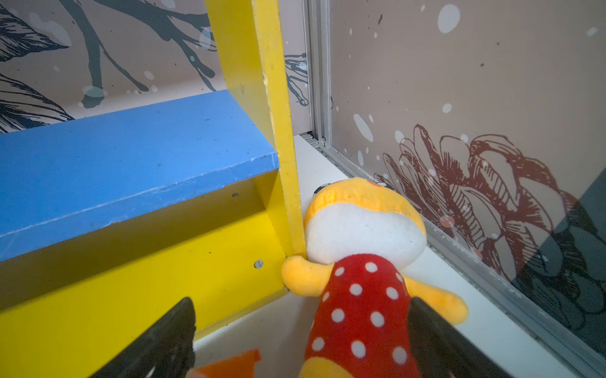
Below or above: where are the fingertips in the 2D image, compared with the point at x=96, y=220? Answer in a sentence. In the 2D image, the fingertips are below the point at x=96, y=220.
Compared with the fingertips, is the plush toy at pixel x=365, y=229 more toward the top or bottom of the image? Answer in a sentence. The plush toy at pixel x=365, y=229 is nearer the top of the image than the fingertips.
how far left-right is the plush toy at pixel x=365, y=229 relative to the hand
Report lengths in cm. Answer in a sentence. The lateral move that lines the hand up with the plush toy at pixel x=365, y=229 is 5.2 cm to the right.
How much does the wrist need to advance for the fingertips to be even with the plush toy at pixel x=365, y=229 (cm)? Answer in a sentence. In the gripper's forward direction, the gap from the tips to the plush toy at pixel x=365, y=229 measures 7.4 cm.
